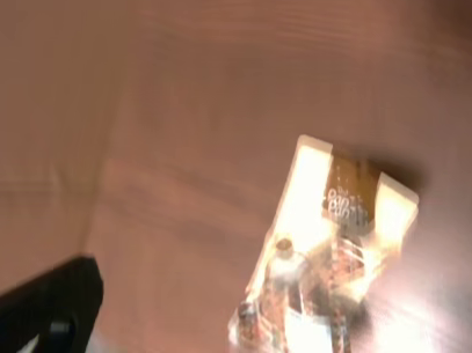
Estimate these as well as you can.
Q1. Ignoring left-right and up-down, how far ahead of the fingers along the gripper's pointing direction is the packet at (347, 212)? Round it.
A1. 24 centimeters

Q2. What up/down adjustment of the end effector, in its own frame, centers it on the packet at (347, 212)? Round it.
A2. down 16 centimeters

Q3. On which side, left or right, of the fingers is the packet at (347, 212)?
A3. right

